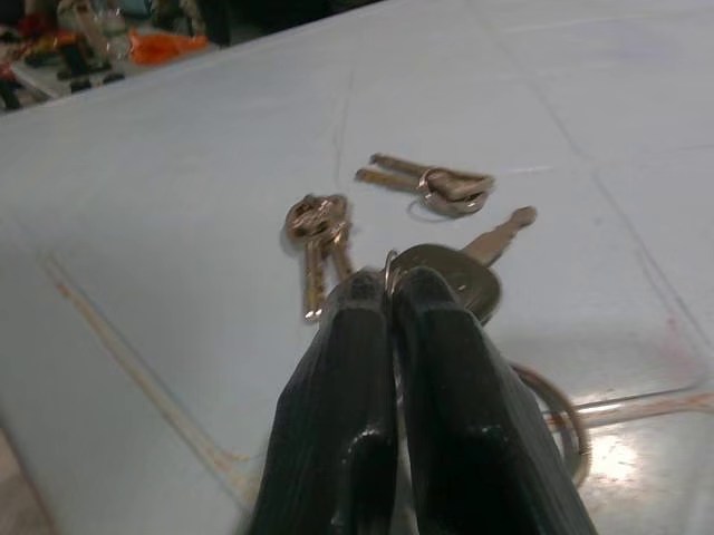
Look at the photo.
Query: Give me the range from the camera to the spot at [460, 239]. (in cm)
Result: 15.4 centimetres
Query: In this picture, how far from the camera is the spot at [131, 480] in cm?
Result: 10.2 centimetres
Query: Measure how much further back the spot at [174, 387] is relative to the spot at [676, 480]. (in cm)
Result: 3.0 centimetres
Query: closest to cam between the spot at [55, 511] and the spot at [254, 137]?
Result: the spot at [55, 511]
